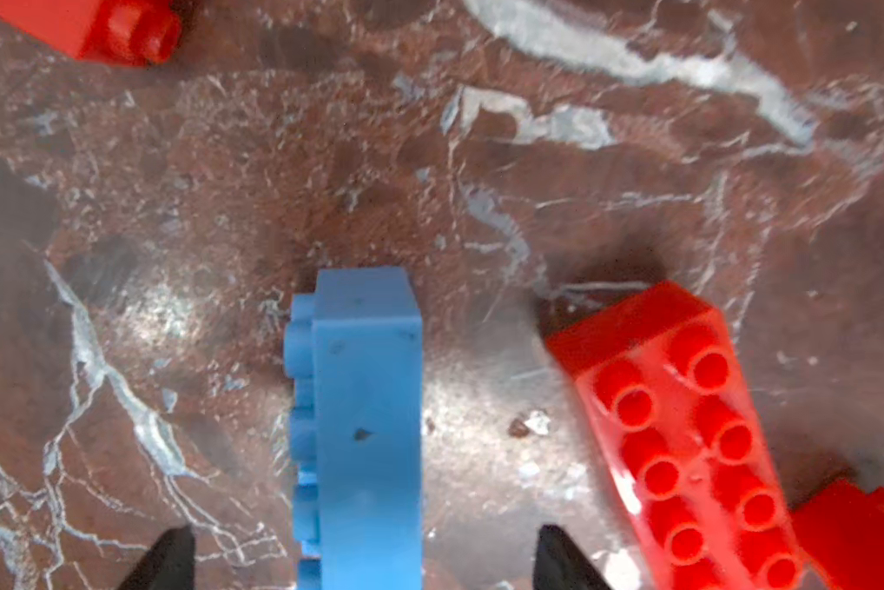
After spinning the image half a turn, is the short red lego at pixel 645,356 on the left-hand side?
Yes.
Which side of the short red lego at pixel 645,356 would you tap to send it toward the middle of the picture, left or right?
Right.
